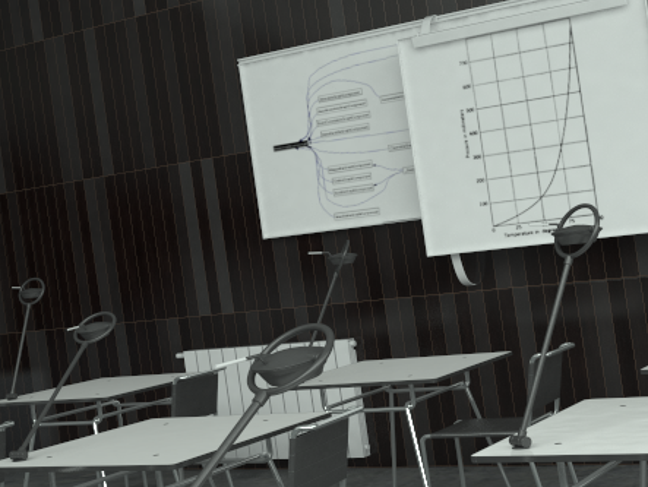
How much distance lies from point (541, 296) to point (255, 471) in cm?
190

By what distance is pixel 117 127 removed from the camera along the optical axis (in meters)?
7.53

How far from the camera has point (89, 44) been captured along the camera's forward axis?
24.9 feet

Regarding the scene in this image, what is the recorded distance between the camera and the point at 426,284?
668 cm

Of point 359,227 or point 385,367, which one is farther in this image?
point 359,227

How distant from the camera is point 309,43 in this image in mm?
6930

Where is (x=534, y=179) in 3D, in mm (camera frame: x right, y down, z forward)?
(971, -298, 6159)

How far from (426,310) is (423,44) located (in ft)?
4.41

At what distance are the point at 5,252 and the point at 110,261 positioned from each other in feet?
2.71

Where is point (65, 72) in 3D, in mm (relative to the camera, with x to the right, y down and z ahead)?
(-1552, -1029, 7692)

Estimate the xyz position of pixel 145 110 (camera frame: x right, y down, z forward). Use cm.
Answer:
(-103, -77, 743)

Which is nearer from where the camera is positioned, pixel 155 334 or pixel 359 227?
pixel 359 227

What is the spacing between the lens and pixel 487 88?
20.5ft

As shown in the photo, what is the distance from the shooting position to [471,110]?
6289mm

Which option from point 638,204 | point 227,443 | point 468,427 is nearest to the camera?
point 227,443

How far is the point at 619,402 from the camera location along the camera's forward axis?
3629 mm

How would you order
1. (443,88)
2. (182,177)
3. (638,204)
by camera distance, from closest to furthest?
(638,204) < (443,88) < (182,177)

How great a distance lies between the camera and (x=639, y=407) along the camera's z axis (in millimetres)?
3504

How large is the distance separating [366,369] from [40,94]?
131 inches

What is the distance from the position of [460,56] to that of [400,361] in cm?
159

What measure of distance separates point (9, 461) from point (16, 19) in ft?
15.5

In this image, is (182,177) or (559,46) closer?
(559,46)

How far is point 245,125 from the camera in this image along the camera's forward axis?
7.13m
